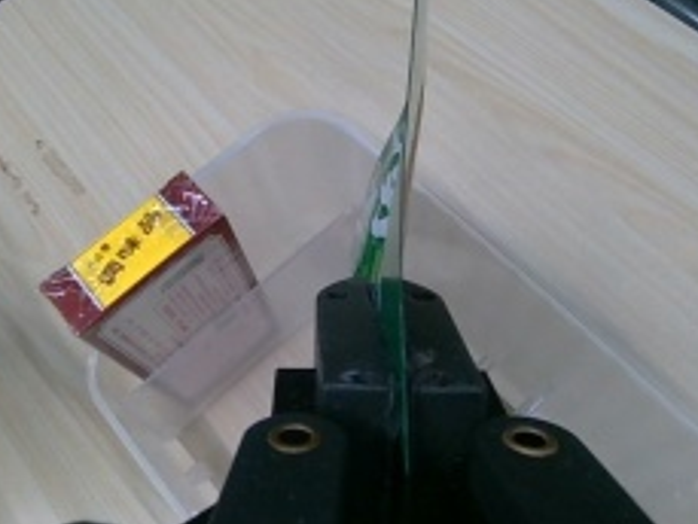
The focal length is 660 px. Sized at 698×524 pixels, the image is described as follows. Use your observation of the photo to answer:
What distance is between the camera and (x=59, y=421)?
1.017ft

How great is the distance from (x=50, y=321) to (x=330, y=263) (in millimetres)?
153

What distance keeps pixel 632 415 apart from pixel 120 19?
36.6cm

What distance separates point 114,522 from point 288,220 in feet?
0.518

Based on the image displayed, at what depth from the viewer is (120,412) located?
10.32 inches

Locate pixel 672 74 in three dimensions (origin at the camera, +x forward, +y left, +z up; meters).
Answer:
(0.368, -0.172, 0.100)

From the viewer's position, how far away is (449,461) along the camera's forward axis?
0.077 metres

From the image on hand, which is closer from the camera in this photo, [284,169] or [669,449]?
[669,449]

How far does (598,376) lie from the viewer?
228 mm

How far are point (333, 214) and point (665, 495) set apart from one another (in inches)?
6.89

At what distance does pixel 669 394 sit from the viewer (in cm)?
30.0

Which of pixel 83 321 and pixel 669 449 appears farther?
pixel 669 449

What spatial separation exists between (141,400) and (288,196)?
106 mm

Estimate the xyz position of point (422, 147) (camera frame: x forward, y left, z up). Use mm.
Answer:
(360, -38, 61)

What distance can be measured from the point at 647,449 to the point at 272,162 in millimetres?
176

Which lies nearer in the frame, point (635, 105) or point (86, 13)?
point (635, 105)

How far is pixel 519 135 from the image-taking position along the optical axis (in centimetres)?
35.9

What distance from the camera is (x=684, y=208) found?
33.6 centimetres

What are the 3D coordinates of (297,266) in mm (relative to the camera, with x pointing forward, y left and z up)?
(275, 22, -2)

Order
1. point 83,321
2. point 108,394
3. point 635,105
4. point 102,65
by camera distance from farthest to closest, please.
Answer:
point 102,65 > point 635,105 > point 108,394 > point 83,321

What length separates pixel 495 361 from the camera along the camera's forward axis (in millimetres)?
289

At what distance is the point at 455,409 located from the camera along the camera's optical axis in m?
0.077

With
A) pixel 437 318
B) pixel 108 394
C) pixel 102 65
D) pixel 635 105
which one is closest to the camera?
pixel 437 318
